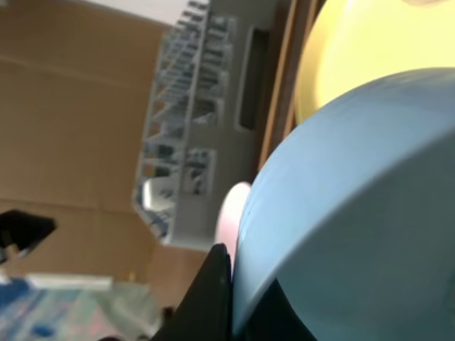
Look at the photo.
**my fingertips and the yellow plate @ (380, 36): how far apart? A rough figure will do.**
Around 0.26 metres, I'd say.

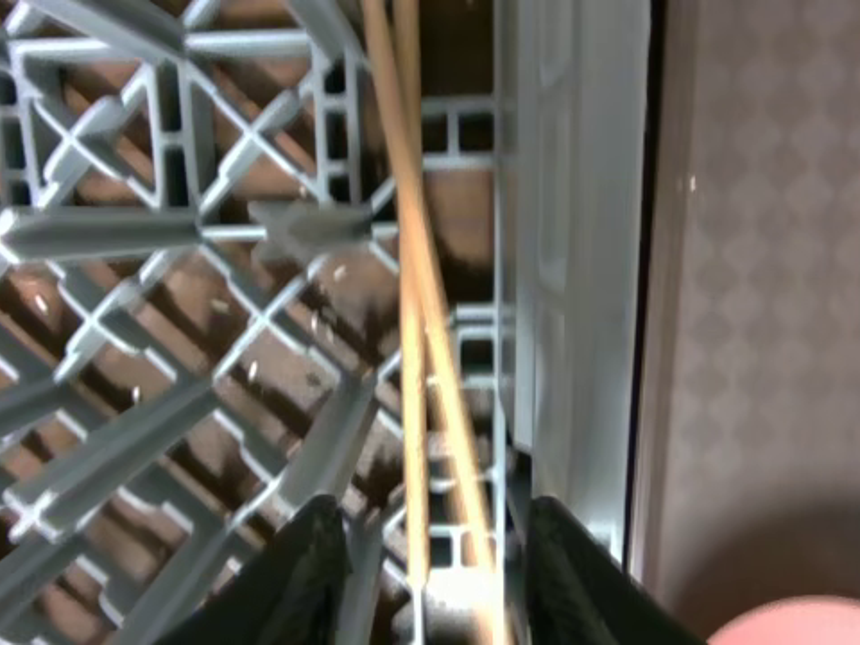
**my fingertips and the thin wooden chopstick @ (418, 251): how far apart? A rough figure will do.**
Around 0.09 metres, I'd say.

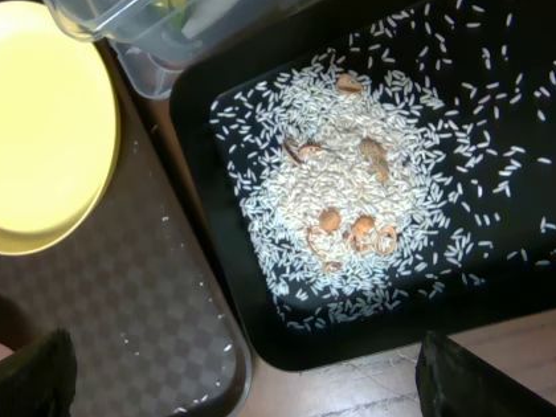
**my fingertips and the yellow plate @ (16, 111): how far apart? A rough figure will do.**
Around 0.32 metres, I'd say.

